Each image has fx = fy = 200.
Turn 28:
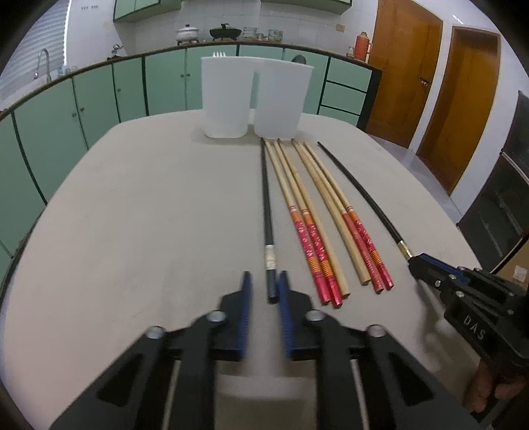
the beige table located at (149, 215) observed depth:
0.160 metres
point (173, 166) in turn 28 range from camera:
0.214 metres
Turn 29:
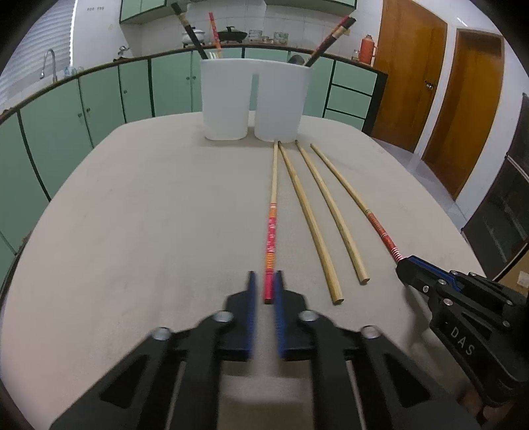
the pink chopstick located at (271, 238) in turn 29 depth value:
0.153 metres
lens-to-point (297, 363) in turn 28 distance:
0.095 metres
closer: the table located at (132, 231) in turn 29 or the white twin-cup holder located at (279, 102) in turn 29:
The table
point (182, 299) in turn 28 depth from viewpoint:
0.115 metres
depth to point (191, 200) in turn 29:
0.179 metres
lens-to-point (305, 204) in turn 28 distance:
0.190 metres
